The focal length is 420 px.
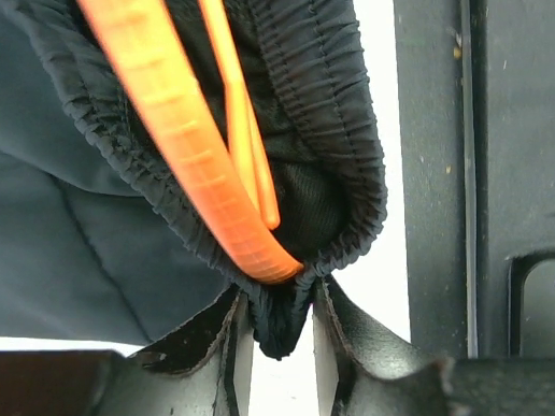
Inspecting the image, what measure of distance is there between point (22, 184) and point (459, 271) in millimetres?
173

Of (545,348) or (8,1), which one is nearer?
(8,1)

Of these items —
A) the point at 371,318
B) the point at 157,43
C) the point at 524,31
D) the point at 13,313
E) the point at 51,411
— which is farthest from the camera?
the point at 13,313

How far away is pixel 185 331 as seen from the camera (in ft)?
0.291

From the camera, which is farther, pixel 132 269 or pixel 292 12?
pixel 132 269

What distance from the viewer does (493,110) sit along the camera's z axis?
5.88 inches

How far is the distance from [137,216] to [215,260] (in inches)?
2.25

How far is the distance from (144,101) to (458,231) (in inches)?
5.27

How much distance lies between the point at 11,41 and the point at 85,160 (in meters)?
0.044

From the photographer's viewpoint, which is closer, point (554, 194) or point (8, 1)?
point (8, 1)

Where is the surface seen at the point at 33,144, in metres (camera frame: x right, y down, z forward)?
(-0.083, -0.022, 0.146)

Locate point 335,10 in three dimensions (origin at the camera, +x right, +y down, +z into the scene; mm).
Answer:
(15, -53, 114)

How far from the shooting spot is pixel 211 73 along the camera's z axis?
135 mm

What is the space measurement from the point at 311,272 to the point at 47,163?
0.100 m

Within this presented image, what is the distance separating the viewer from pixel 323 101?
4.80 inches

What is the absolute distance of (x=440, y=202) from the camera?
0.162 metres

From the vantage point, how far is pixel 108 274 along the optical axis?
163 mm

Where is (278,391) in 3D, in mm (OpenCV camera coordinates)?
(0, 83, 186)

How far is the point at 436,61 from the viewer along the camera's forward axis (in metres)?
0.152

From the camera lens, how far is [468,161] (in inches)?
6.24

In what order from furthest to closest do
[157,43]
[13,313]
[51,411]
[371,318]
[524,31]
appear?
[13,313] → [524,31] → [371,318] → [157,43] → [51,411]

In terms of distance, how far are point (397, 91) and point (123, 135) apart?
0.315 ft

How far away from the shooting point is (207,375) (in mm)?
64
